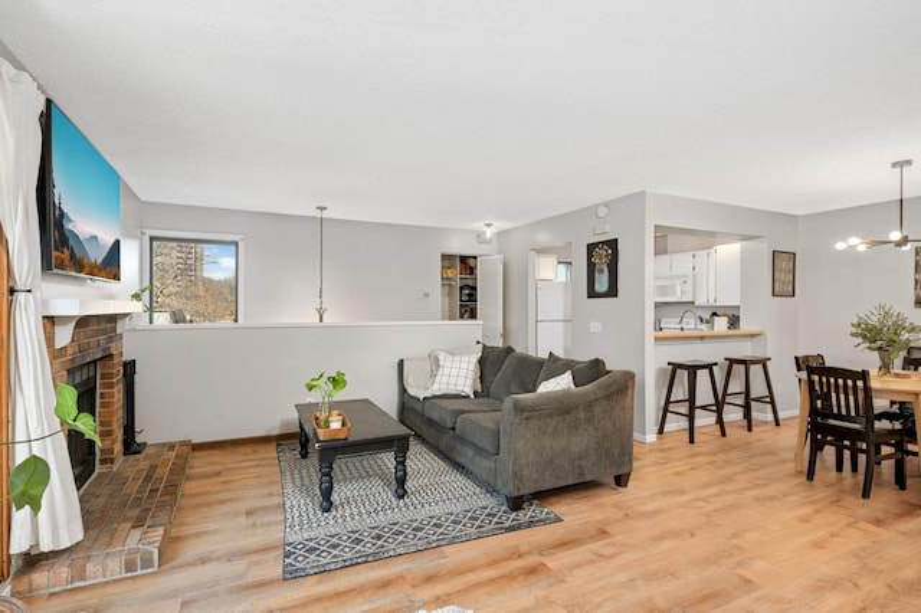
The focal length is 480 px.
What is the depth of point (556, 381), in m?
3.44
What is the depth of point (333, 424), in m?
2.96
